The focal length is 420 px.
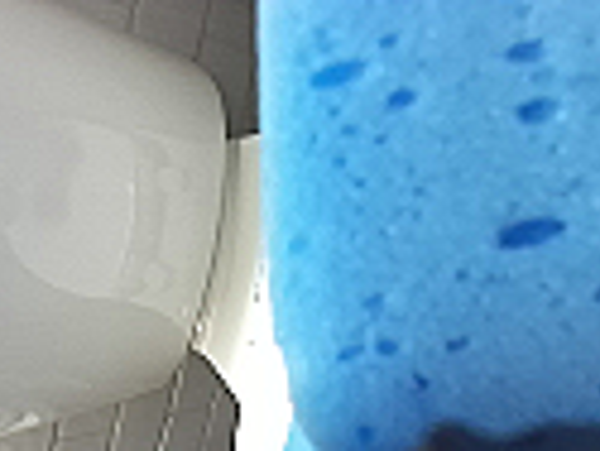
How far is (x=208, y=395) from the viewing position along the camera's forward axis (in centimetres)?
73.0

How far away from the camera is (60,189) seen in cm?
30.2

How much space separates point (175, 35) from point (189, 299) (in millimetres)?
312

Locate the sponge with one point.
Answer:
[501, 218]

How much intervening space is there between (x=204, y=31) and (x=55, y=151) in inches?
11.38

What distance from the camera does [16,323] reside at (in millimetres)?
314

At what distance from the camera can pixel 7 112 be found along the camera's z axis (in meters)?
0.273

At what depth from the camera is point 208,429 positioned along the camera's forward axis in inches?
29.90

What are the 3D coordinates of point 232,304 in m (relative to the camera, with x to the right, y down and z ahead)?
(-0.061, 0.072, 0.383)

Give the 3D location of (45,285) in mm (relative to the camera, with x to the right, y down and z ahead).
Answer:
(-188, 45, 315)

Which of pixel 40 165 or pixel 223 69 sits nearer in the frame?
pixel 40 165

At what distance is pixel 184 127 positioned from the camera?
0.365 meters

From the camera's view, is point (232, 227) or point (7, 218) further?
point (232, 227)

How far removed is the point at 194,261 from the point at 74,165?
0.418ft

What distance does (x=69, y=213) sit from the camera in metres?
0.310

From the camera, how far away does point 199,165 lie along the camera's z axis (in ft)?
1.225

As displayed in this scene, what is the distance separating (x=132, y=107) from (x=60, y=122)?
0.056 m

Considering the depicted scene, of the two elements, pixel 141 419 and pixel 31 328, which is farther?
pixel 141 419
